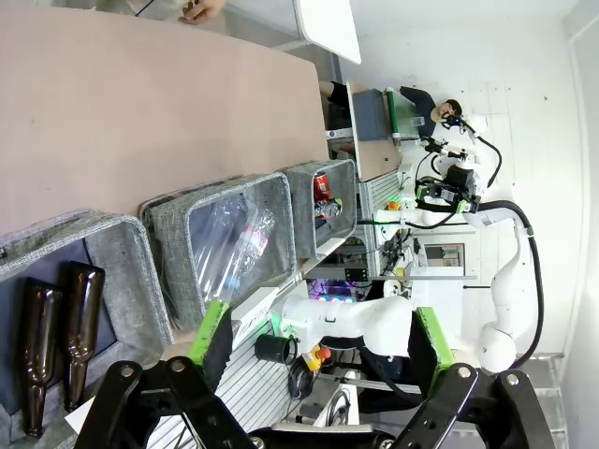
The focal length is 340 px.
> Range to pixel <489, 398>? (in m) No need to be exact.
0.09
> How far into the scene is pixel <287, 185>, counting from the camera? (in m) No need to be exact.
0.66
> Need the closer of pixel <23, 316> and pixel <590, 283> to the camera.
pixel <23, 316>
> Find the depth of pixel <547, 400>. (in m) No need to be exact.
2.96
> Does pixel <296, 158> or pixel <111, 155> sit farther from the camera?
pixel <296, 158>
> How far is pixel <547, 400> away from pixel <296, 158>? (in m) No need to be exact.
4.31
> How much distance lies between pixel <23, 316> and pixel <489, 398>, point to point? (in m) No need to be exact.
0.43
